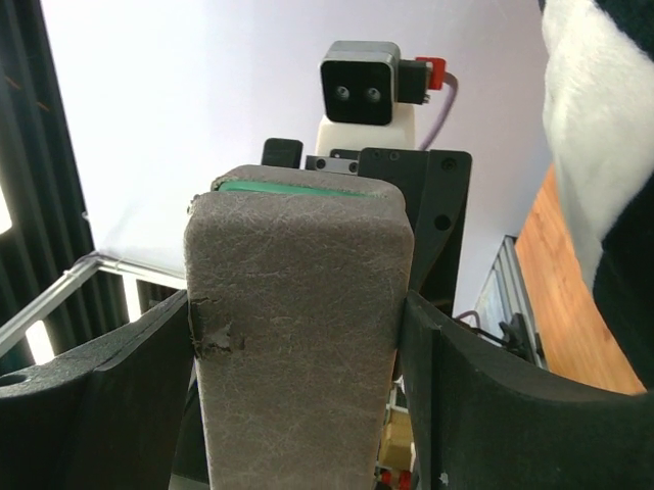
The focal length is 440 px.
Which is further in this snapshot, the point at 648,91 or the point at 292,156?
the point at 292,156

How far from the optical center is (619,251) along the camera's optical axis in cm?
14.7

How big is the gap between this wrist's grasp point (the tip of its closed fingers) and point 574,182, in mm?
108

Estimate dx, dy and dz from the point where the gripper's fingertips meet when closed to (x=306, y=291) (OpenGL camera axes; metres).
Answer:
(0.003, 0.005, 0.022)

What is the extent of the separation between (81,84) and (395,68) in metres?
0.85

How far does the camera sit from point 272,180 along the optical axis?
14.0 cm

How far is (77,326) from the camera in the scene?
3112 mm

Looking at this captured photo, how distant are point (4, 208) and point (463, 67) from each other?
7.643 ft

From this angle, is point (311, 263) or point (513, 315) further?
point (513, 315)

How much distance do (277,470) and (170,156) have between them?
0.85 m

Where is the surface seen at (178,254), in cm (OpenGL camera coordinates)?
(-35.6, -2.3, -104.3)

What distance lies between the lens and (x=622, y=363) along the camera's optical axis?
0.40m

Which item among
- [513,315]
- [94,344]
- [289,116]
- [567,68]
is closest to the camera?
[94,344]

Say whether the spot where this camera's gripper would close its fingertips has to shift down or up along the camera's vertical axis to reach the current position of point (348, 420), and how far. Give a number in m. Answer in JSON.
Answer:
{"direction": "down", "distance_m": 0.039}

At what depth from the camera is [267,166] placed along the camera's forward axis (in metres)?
0.15

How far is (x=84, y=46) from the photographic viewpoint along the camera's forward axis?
2.679 ft

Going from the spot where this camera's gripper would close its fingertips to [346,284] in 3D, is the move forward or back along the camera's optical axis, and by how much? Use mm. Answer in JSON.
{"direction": "back", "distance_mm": 22}

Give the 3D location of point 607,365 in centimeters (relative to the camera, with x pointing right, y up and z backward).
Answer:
(27.0, -11.7, -42.7)

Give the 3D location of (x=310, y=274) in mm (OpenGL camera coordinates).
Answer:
(-5, -8, -125)

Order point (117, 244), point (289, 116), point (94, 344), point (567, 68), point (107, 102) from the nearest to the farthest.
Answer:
point (94, 344) → point (567, 68) → point (289, 116) → point (107, 102) → point (117, 244)

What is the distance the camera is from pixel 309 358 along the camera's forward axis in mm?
136

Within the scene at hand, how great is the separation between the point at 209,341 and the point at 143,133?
0.87 metres

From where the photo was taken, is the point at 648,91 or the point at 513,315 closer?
the point at 648,91

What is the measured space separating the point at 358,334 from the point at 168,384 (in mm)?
55

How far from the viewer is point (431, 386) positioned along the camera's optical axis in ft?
0.33

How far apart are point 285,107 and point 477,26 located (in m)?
0.34

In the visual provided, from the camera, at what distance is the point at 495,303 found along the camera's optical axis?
0.81 m
